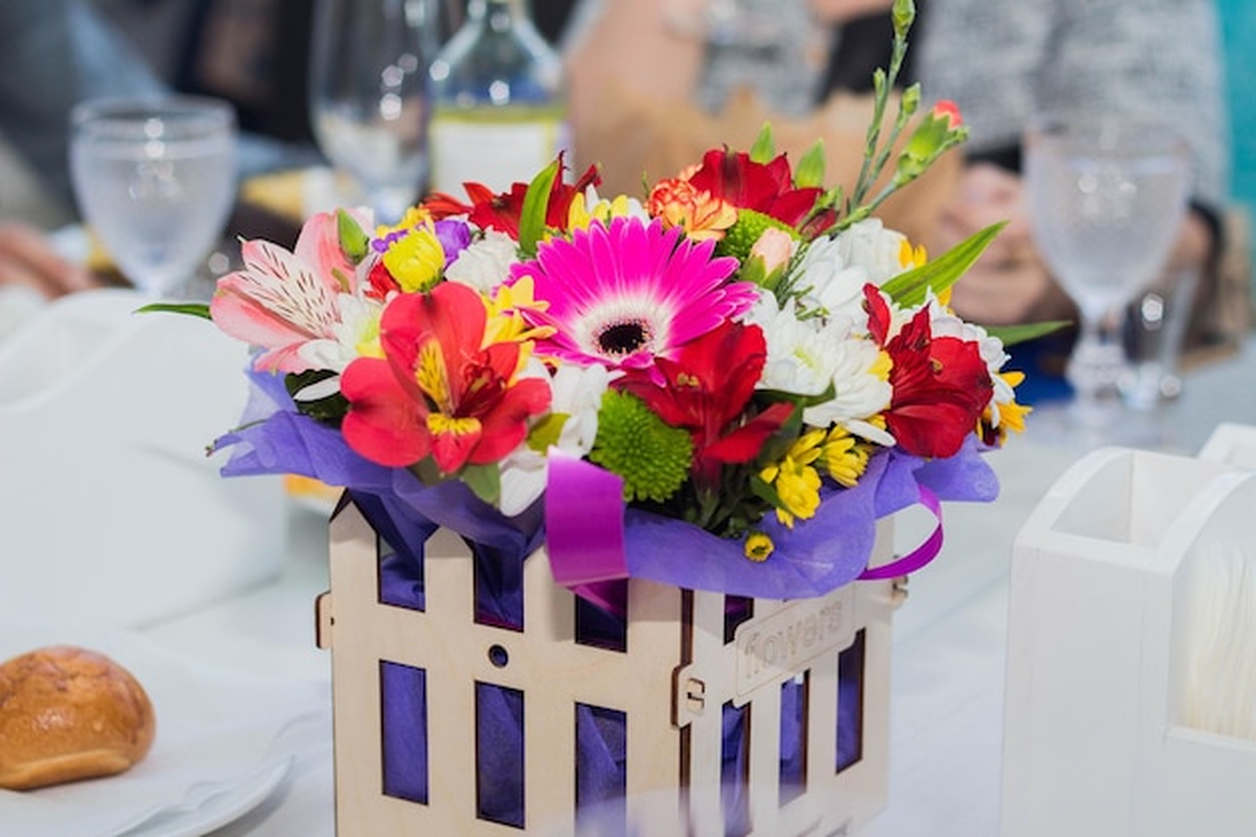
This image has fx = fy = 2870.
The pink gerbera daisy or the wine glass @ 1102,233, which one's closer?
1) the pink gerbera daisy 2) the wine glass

1

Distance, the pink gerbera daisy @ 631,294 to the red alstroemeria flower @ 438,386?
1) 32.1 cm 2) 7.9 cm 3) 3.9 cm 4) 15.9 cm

2

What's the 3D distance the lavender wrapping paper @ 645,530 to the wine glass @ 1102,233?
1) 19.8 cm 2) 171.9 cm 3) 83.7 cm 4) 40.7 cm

3

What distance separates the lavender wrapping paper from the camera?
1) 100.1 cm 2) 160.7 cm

1

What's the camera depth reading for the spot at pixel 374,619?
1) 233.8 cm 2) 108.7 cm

2

